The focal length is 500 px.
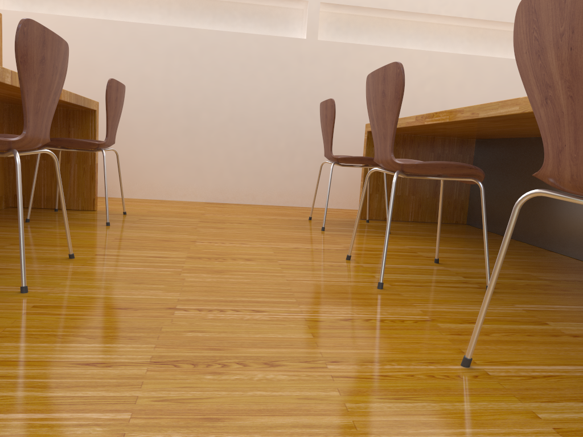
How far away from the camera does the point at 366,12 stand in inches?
149

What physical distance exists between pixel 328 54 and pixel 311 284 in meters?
2.51

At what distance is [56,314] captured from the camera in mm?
1142

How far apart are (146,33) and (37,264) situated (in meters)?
2.37

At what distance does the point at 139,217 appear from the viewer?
270 cm

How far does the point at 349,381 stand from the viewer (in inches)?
35.5

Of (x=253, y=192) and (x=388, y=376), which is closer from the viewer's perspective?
(x=388, y=376)

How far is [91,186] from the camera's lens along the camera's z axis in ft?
9.25

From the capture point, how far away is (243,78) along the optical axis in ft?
11.8

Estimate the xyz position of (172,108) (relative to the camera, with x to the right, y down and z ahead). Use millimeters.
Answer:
(-839, -771, 3552)

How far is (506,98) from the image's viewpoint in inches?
152

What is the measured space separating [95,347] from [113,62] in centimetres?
293

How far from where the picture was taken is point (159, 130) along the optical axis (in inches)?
140

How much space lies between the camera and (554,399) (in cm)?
88

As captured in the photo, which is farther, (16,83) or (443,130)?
(443,130)

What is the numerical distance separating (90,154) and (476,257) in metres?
2.08

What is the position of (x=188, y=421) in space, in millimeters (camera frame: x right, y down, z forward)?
(-150, 296, 735)

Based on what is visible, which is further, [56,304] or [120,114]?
[120,114]

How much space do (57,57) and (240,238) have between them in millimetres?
1086

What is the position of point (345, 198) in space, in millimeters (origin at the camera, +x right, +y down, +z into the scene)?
(405, -152, 3803)

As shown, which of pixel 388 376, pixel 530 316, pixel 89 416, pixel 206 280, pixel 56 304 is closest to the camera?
pixel 89 416

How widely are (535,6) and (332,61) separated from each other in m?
2.94

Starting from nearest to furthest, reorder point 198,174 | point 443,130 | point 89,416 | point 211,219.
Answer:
1. point 89,416
2. point 443,130
3. point 211,219
4. point 198,174
